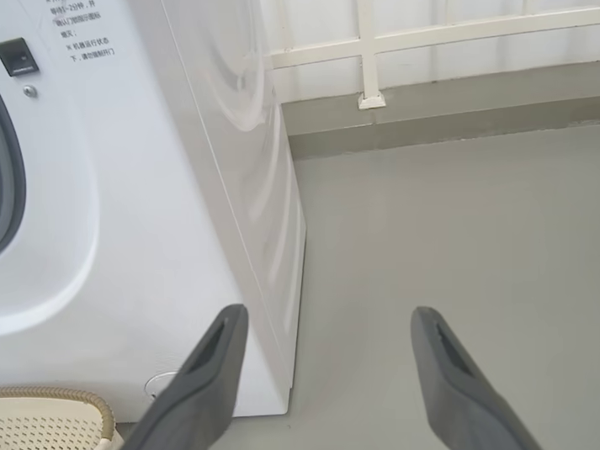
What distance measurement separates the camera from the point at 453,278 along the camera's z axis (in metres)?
0.654

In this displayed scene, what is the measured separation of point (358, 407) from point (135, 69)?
0.443 meters

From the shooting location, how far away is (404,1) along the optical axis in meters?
1.006

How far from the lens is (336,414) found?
50.8cm

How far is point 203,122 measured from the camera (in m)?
0.334

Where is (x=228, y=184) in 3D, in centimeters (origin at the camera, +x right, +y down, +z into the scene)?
(-6.4, -3.6, 37.9)

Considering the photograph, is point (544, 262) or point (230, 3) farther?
point (544, 262)

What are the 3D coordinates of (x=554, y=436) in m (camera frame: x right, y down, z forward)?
(0.279, 0.233, 0.428)

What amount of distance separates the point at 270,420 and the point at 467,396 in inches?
19.72

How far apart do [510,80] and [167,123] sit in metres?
1.078

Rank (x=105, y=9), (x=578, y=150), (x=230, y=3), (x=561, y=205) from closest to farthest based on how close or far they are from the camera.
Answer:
(x=105, y=9) < (x=230, y=3) < (x=561, y=205) < (x=578, y=150)

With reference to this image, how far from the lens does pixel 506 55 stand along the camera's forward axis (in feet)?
3.677

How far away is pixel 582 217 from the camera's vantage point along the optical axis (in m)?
0.707

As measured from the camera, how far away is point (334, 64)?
1.118 metres

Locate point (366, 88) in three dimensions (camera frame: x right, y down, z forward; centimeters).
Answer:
(17.1, -34.6, 107.5)

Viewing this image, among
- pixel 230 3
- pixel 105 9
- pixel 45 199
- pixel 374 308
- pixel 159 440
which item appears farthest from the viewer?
pixel 374 308

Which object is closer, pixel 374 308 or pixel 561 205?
pixel 374 308

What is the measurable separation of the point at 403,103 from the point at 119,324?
919 millimetres

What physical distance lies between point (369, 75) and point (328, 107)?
146 millimetres

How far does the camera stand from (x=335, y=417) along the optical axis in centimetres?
50.4

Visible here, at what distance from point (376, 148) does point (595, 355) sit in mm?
692

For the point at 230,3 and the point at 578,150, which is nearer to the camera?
the point at 230,3

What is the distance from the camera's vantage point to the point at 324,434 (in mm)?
489
